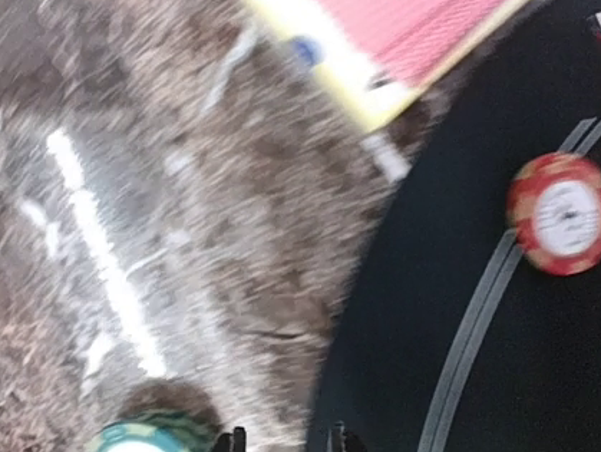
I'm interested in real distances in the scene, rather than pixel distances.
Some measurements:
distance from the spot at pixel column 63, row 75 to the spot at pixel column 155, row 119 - 1.6 inches.
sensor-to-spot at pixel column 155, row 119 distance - 6.3 inches.
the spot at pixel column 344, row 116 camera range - 6.4 inches.
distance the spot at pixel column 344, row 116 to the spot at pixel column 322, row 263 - 2.0 inches.
